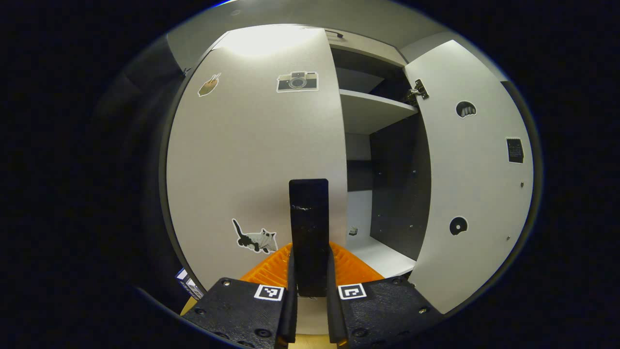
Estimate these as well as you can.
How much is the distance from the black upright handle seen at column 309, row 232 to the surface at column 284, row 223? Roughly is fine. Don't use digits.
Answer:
Six centimetres.
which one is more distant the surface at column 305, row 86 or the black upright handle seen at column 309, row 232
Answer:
The surface at column 305, row 86.
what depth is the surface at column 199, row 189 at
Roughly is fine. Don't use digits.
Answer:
Sixteen centimetres.
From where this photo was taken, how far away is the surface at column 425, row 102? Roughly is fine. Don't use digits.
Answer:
Twenty-three centimetres.
